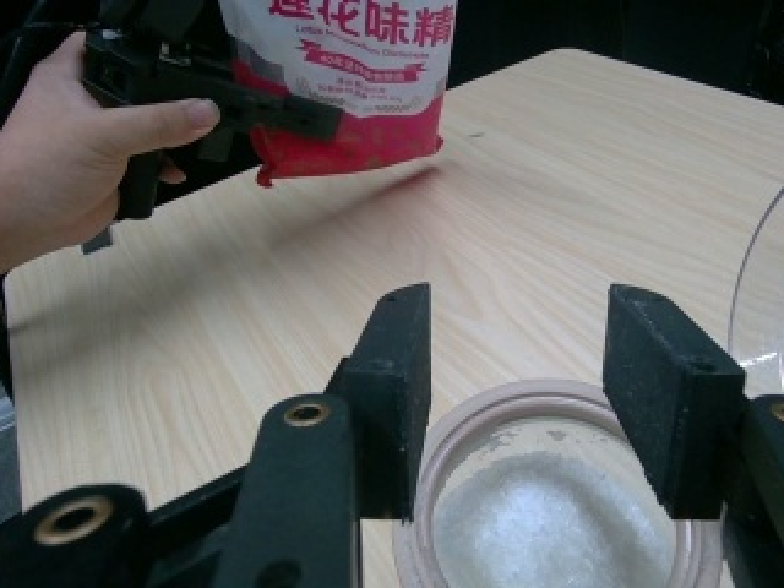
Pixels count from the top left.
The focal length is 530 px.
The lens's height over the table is twenty-two centimetres.
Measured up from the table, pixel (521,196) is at zero centimetres.
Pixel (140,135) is twelve centimetres above the table.
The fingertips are fourteen centimetres off the table.
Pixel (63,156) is twelve centimetres above the table.
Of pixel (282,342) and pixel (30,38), pixel (282,342) is lower.
